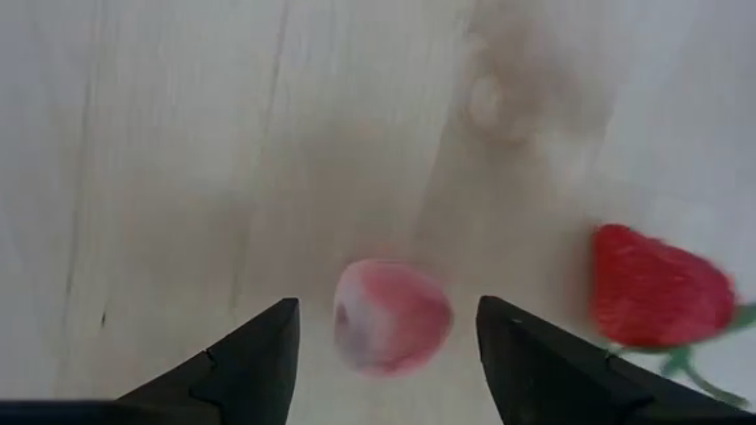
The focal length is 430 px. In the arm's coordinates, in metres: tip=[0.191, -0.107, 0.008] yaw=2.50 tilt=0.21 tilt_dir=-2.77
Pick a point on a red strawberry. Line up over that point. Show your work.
Red strawberry: at (664, 295)
Going straight down, the gripper lands at: (377, 315)
Error right in the image: about 0.072 m
Error up in the image: about 0.005 m
Image right, in the arm's axes = (cos(yaw), sin(yaw)) = (cos(2.50), sin(2.50)) = (-0.801, 0.598)
Image up, in the arm's axes = (-sin(yaw), cos(yaw)) = (-0.598, -0.801)
Move = error right * image right + error up * image up = 0.072 * (-0.801, 0.598) + 0.005 * (-0.598, -0.801) = (-0.061, 0.039) m
Goal = tip + move = (0.191, -0.107) + (-0.061, 0.039) = (0.130, -0.068) m
Length of the move = sqrt((-0.061)^2 + 0.039^2) = 0.072 m
Lined up already (within 0.02 m)? 0.072 >= 0.02, so no
